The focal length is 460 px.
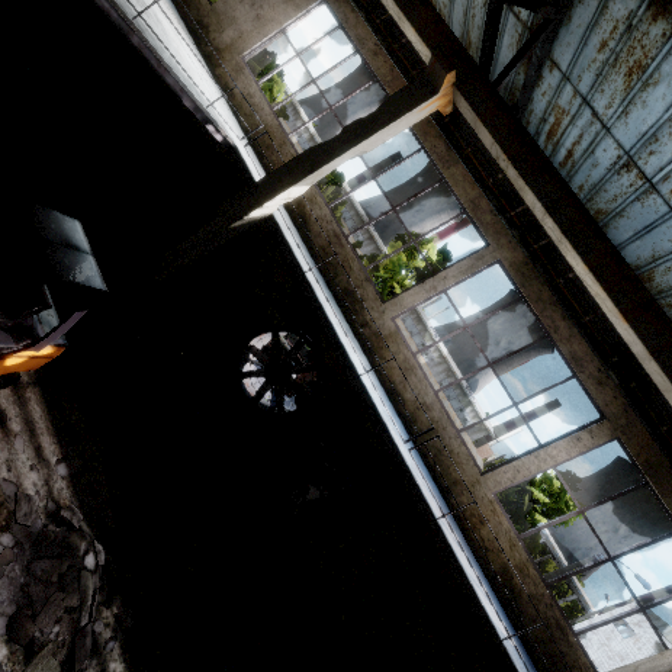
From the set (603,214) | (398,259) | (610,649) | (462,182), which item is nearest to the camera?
(603,214)

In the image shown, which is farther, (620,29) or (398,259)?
(398,259)

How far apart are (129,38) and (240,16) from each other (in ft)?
25.5

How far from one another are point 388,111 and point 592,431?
23.8ft

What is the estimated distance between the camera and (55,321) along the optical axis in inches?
227

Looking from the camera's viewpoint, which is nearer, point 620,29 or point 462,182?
point 620,29

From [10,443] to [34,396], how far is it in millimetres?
882

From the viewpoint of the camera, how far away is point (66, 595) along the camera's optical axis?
206 inches

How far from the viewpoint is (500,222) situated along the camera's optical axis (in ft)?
34.1

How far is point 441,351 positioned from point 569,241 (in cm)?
4646

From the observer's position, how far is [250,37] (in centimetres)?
1187

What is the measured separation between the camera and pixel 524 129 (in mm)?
7421

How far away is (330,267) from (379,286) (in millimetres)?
17082

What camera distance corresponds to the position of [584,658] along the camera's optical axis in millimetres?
9574

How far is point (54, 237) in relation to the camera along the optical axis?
15.3 ft

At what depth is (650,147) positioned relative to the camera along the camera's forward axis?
24.0ft

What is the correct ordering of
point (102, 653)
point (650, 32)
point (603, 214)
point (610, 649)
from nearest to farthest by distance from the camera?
point (102, 653) → point (650, 32) → point (603, 214) → point (610, 649)

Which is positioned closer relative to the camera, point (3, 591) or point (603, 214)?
point (3, 591)

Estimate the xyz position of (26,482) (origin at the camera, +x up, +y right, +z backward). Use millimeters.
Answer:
(-1877, -3987, -5718)

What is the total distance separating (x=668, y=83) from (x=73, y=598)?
384 inches

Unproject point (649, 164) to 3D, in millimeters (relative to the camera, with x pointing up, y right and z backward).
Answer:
(2673, 4778, -7552)

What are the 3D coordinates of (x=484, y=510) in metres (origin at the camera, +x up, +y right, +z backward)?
(-3.48, 2.92, -10.05)

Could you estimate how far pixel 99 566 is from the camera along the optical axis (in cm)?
596
